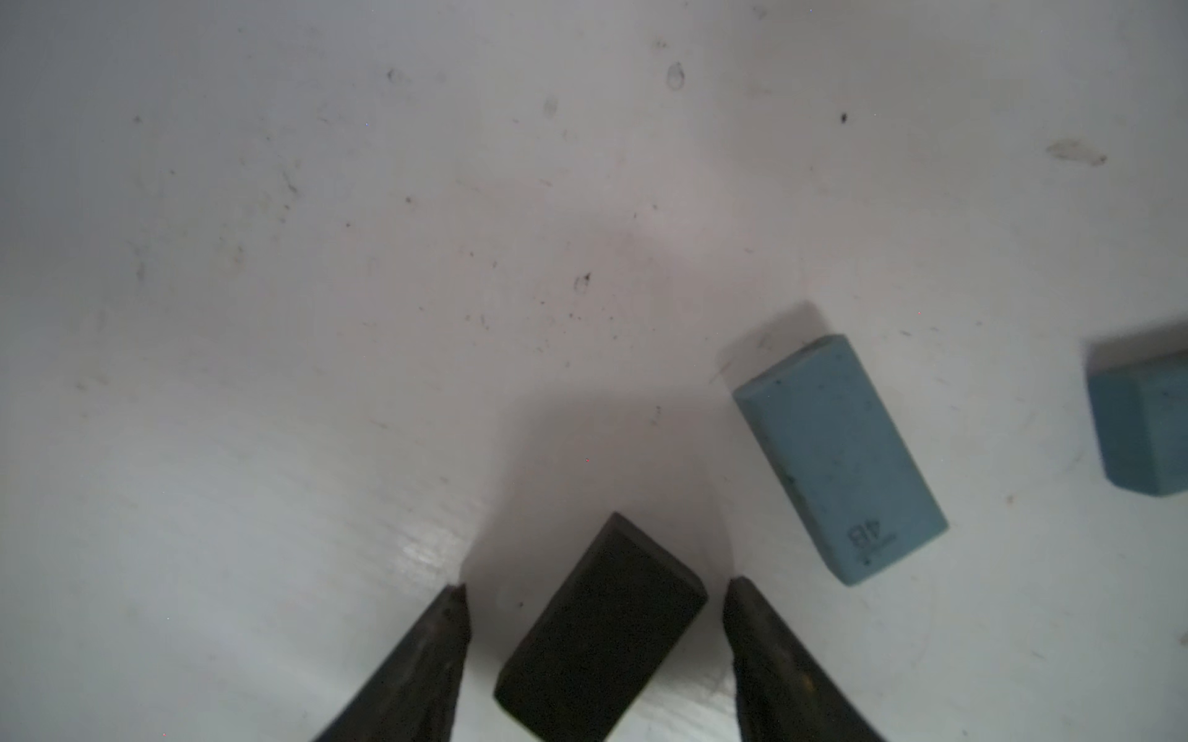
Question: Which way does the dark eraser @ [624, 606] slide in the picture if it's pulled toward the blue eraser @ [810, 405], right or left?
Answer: Right

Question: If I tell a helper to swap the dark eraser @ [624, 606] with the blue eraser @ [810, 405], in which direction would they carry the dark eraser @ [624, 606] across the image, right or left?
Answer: Right

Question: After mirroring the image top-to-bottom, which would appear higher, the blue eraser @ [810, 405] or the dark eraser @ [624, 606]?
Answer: The dark eraser

